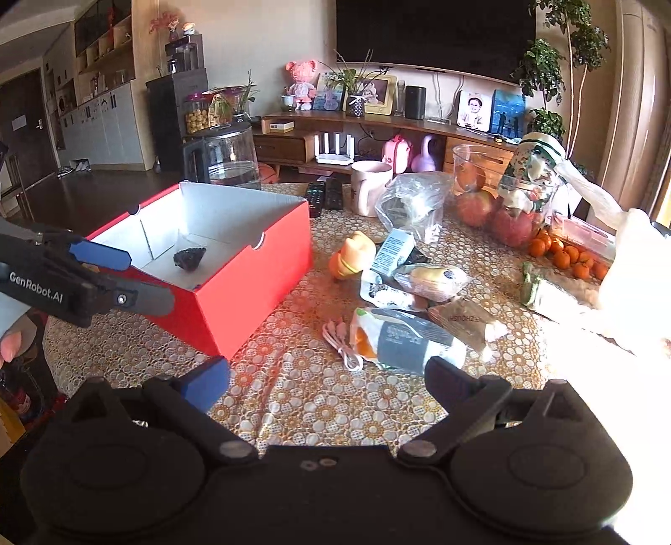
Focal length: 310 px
> Distance from camera: which is greater, pixel x=559, y=409 or pixel x=581, y=280? Format: JSON
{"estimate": "pixel x=581, y=280"}
> How far off is pixel x=366, y=429 from the snack bag located at x=403, y=340? I need it in inches. Format: JSON
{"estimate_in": 3.6}
> Which is the far one, pixel x=138, y=74 or the snack bag located at x=403, y=340? Format: JSON
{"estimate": "pixel x=138, y=74"}
> Tell which is farther away: pixel x=195, y=141 or pixel x=220, y=291. Format: JSON
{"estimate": "pixel x=195, y=141"}
